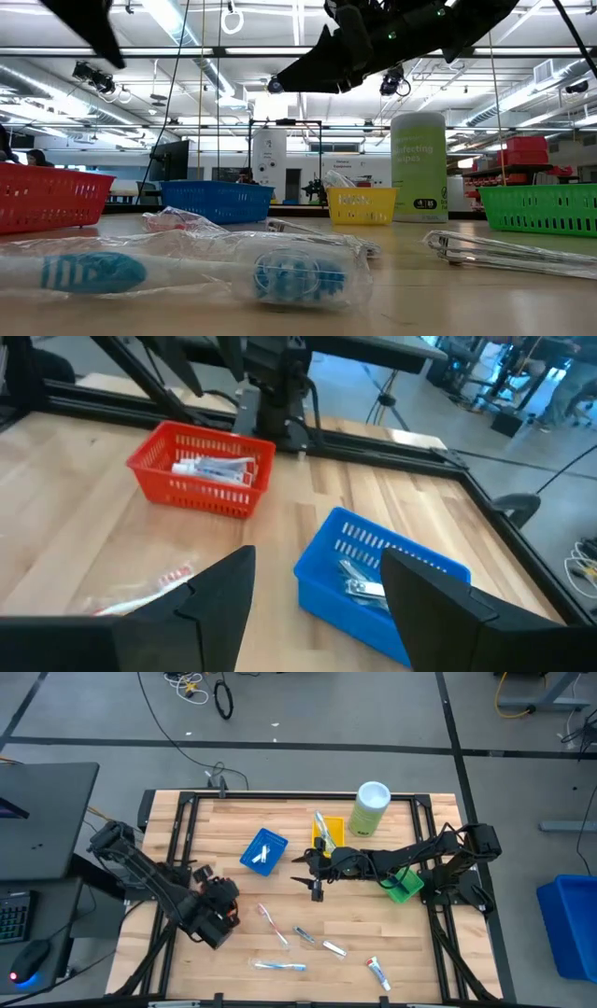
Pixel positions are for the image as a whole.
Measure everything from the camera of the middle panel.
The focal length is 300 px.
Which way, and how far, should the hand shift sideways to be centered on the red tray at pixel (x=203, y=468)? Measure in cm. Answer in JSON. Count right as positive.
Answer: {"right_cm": -13.1}
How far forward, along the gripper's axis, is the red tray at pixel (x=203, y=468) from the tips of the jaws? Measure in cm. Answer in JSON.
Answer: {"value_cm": 27.9}
